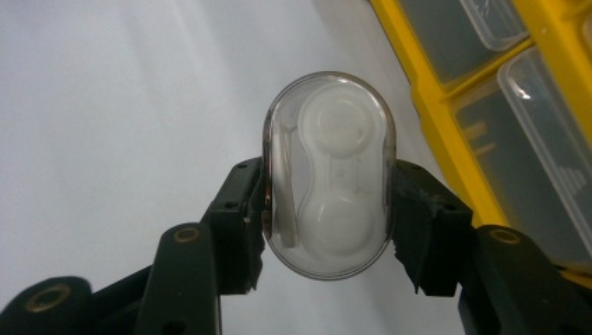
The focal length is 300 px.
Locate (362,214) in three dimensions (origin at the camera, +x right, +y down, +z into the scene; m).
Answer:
(0.018, 0.012, 0.080)

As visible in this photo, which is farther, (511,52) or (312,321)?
(312,321)

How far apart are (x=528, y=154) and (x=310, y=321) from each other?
0.174m

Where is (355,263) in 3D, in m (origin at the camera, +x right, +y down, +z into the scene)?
(0.016, 0.025, 0.080)

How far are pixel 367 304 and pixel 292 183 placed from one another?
0.177 meters

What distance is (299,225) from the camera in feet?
0.266

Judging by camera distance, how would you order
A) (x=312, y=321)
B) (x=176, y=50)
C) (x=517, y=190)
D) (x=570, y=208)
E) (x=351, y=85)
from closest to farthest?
1. (x=351, y=85)
2. (x=570, y=208)
3. (x=517, y=190)
4. (x=312, y=321)
5. (x=176, y=50)

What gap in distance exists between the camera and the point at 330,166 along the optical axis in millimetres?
79

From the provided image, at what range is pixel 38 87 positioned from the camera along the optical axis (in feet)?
0.776

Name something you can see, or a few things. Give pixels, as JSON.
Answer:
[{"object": "small clear oval case", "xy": [328, 173]}]

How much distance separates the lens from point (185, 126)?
234mm

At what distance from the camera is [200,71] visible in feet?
0.784

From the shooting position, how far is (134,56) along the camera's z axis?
240 mm

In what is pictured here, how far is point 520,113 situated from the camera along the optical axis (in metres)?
0.138

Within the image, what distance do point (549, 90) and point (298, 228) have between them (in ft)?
0.414

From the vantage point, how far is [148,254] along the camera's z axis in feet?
0.733

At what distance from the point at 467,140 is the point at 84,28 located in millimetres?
304
